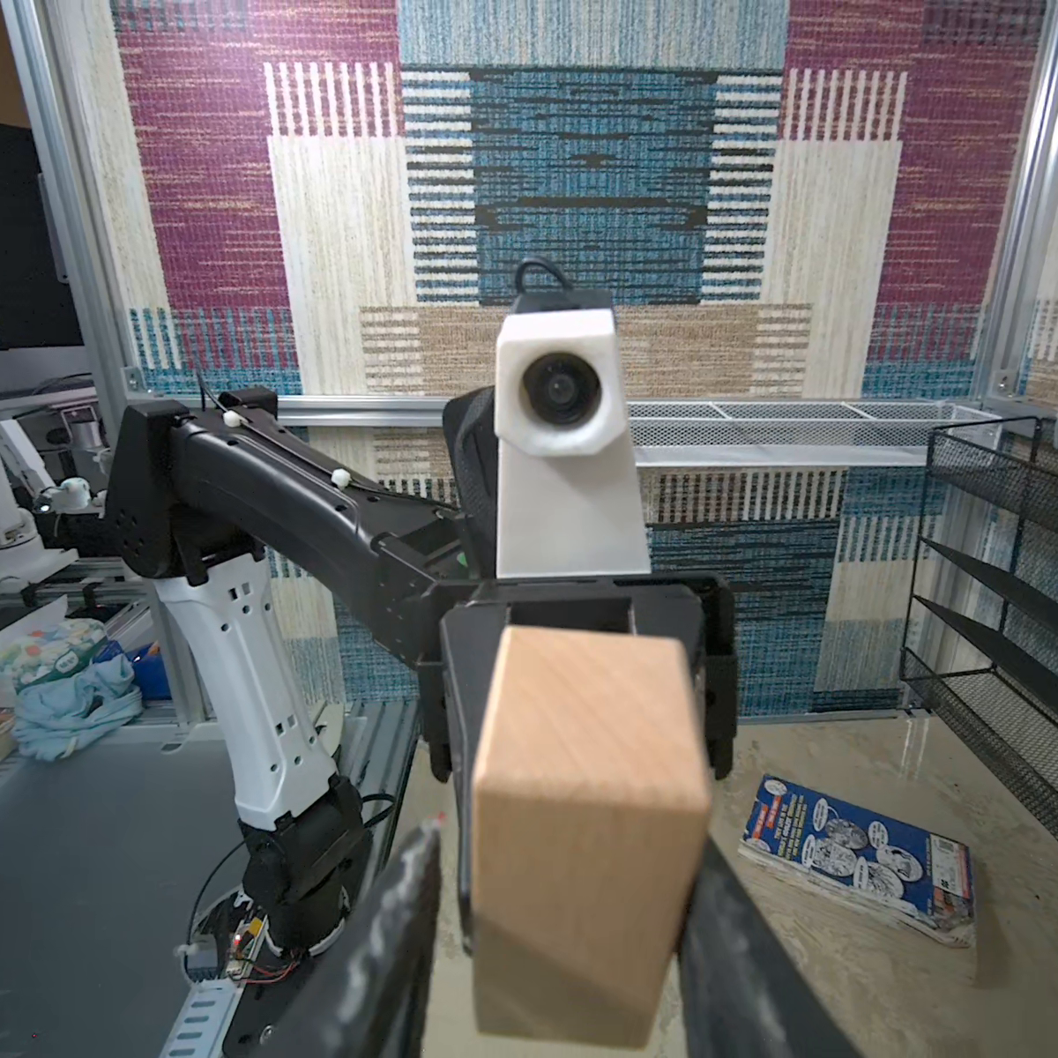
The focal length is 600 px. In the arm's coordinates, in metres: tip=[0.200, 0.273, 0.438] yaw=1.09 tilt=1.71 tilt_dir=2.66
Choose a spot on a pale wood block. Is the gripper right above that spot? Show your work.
Pale wood block: at (594, 799)
Spot straight below the gripper: (552, 861)
Gap right in the picture ≈ 0.005 m
Gap up in the picture ≈ -0.014 m (as if seen from straight overhead; perspective puts the point's pixel above the landing spot)
Picture right, in the arm's axes = (cos(yaw), sin(yaw)) = (cos(1.09), sin(1.09)) = (0.462, 0.887)
Picture up, in the arm's axes = (-sin(yaw), cos(yaw)) = (-0.887, 0.462)
Move = gap right × picture right + gap up × picture up = 0.005 × (0.462, 0.887) + (-0.014) × (-0.887, 0.462) = (0.015, -0.002) m
New position = tip + move = (0.200, 0.273) + (0.015, -0.002) = (0.215, 0.271) m
Length of the move = √(0.015² + (-0.002)²) = 0.015 m
Lined up (within 0.02 m)? 0.015 < 0.02, so yes
